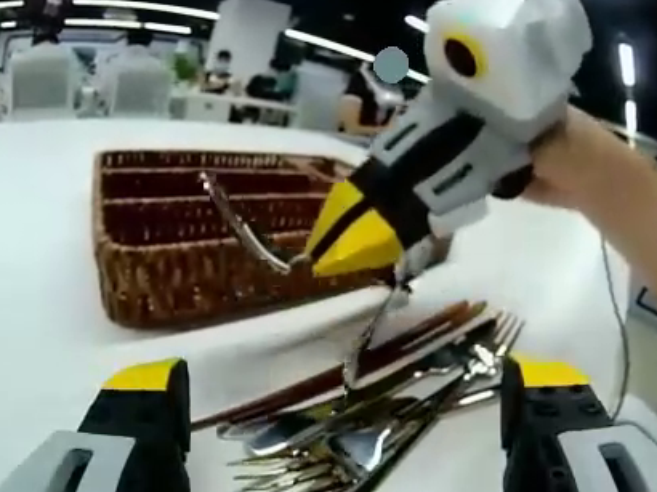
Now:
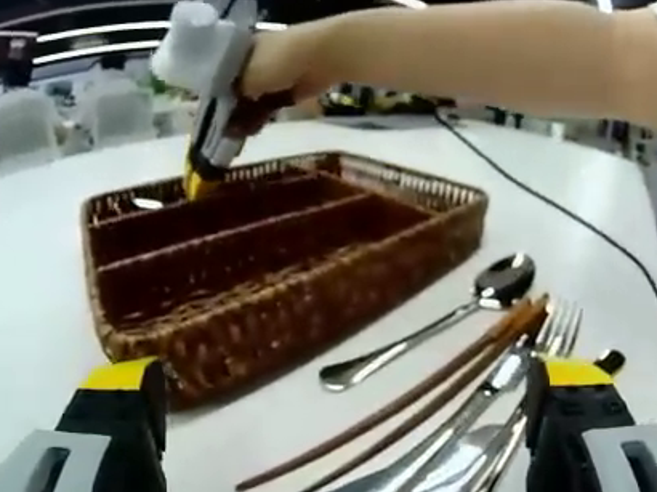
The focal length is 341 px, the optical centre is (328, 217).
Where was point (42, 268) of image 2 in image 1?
[46, 202]
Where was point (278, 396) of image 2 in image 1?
[233, 334]
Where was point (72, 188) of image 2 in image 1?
[85, 144]
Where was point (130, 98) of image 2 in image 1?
[152, 77]
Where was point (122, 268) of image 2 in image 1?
[125, 205]
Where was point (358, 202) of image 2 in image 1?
hidden
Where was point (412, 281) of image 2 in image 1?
[374, 272]
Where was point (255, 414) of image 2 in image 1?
[210, 343]
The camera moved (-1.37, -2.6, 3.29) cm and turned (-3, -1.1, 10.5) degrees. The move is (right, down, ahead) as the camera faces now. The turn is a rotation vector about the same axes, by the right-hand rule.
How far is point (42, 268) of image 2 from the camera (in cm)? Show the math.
In image 1: (46, 202)
Lens distortion: too large to triangulate
Depth by eye ≈ 24.8 cm
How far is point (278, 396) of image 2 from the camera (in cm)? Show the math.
In image 1: (233, 334)
Lens distortion: too large to triangulate
Depth by eye ≈ 16.1 cm
